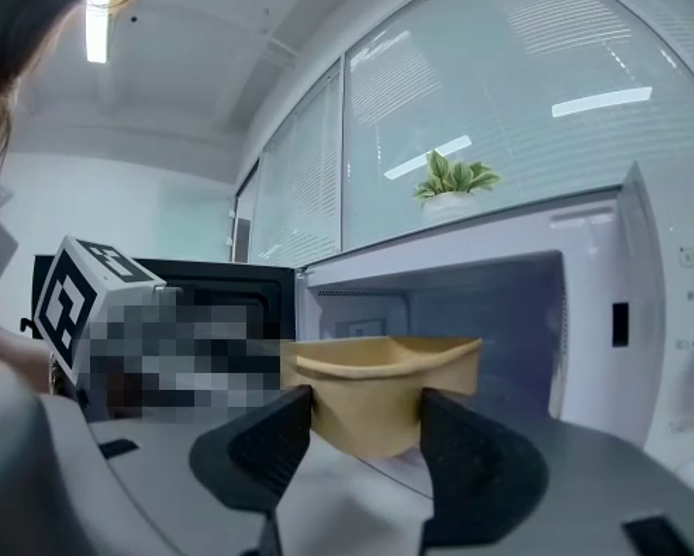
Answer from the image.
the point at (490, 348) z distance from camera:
0.322 m
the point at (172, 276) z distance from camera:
0.209 m
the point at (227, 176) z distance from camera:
2.320 m
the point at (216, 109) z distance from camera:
2.037 m
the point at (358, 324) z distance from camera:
0.388 m
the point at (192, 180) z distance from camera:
2.055 m
